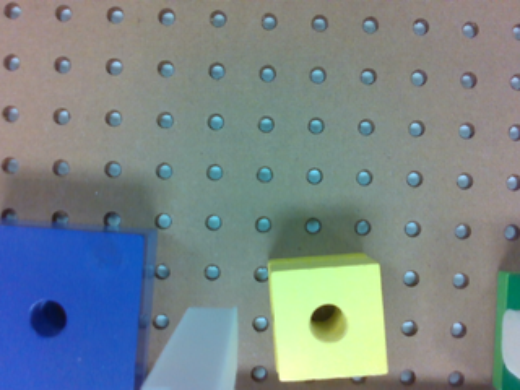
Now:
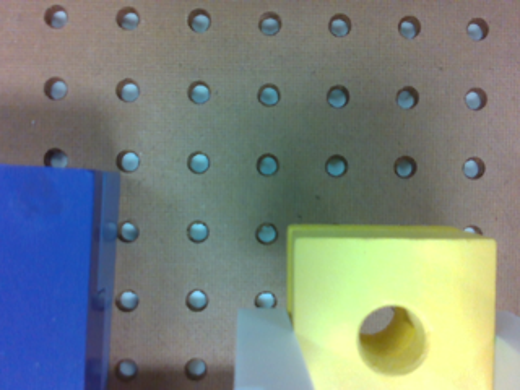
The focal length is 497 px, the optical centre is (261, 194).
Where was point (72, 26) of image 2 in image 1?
[125, 125]
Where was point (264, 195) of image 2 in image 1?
[260, 247]
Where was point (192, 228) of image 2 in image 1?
[208, 269]
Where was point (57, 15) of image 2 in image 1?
[113, 115]
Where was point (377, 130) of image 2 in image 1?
[343, 201]
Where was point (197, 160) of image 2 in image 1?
[212, 220]
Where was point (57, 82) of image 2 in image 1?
[114, 164]
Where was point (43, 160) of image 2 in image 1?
[103, 220]
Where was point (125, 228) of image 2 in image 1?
[160, 268]
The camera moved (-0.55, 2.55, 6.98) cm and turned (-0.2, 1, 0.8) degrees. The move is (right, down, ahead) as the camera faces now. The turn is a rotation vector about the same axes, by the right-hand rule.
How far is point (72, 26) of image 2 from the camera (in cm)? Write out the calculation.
Match in image 1: (125, 125)
Lens distortion: small
Without the rotation = (125, 125) rotated by (0.2, -1, -0.8) degrees = (115, 125)
Shift in y = 125 - 26 = 99 px
Pixels from centre = 125 - 194 = -69 px
Depth = (focal length · move down - pixels from centre · move ahead) / shift = (497 · 2.55 - (-69) · 6.98) / 99 = (1267.35 - (-481.62)) / 99 = 1748.97 / 99 = 17.7 cm
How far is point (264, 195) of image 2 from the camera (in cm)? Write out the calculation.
Match in image 1: (260, 247)
Lens distortion: small
Without the rotation = (260, 247) rotated by (0.2, -1, -0.8) degrees = (252, 245)
Shift in y = 245 - 195 = 50 px
Pixels from centre = 245 - 194 = 51 px
Depth = (focal length · move down - pixels from centre · move ahead) / shift = (497 · 2.55 - 51 · 6.98) / 50 = (1267.35 - 355.98) / 50 = 911.37 / 50 = 18.2 cm
